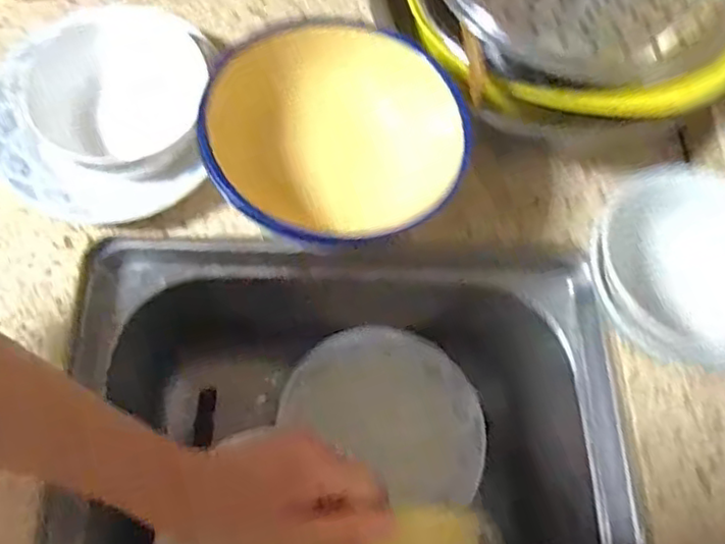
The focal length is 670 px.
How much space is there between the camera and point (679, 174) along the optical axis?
49.7 centimetres

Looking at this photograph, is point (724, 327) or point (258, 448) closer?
point (258, 448)

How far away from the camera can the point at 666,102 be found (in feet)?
1.58

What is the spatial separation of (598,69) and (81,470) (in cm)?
42.4

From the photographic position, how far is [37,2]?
59.3 cm

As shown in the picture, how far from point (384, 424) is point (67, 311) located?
12.55 inches

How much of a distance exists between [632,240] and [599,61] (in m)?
0.13

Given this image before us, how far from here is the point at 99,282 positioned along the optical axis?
0.54 m

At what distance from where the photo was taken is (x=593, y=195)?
0.56 meters

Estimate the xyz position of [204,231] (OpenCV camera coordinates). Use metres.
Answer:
(-0.129, -0.033, 0.532)

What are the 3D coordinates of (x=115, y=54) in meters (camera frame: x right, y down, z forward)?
(-0.211, -0.187, 0.540)

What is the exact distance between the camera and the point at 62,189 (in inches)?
19.70

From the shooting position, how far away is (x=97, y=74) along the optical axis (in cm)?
54.0

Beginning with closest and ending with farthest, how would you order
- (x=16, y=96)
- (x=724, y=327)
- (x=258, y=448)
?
(x=258, y=448), (x=724, y=327), (x=16, y=96)

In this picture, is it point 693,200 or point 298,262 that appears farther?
point 298,262

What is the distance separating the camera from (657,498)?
0.52m

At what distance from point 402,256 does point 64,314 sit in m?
0.28

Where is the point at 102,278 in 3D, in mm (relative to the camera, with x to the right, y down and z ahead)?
(-217, 5, 539)

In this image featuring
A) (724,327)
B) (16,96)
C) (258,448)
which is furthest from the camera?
(16,96)

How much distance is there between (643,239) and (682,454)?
15.5 cm

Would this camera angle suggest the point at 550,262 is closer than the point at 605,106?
No

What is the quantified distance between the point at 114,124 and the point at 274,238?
177 millimetres

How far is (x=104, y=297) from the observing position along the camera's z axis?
0.55 m
